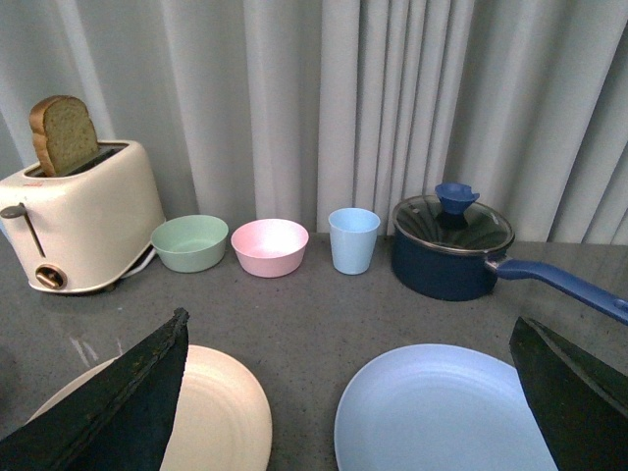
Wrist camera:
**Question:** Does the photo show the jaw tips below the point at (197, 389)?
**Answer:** No.

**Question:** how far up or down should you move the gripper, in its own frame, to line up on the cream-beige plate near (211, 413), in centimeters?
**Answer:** The up/down offset of the cream-beige plate near (211, 413) from the tool axis, in the gripper's own frame, is 26.2 cm down.

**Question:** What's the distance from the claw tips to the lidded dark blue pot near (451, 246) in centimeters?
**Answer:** The lidded dark blue pot is located 43.4 cm from the end effector's fingertips.

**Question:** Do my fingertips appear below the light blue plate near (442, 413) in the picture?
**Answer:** No.

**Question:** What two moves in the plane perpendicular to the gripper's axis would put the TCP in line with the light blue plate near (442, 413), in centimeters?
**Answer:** The in-plane displacement from the gripper axis to the light blue plate near (442, 413) amounts to 11.8 cm to the right and 27.1 cm down.

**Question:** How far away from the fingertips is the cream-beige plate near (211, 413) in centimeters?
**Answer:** Straight-line range from the fingertips to the cream-beige plate near (211, 413): 32.7 cm.

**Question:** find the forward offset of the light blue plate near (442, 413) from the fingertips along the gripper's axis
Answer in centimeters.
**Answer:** The along-axis distance from the fingertips to the light blue plate near (442, 413) works out to 17.1 cm.

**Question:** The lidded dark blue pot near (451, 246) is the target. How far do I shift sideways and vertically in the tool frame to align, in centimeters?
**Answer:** To center the lidded dark blue pot near (451, 246) on the tool axis, the gripper moves 16.7 cm to the right and 18.8 cm down.

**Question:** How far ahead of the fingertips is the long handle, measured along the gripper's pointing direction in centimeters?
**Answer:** The axial distance from the jaws to the long handle is 26.6 cm.

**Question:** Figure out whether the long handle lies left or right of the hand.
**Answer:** To reach the long handle, the hand has to go right.

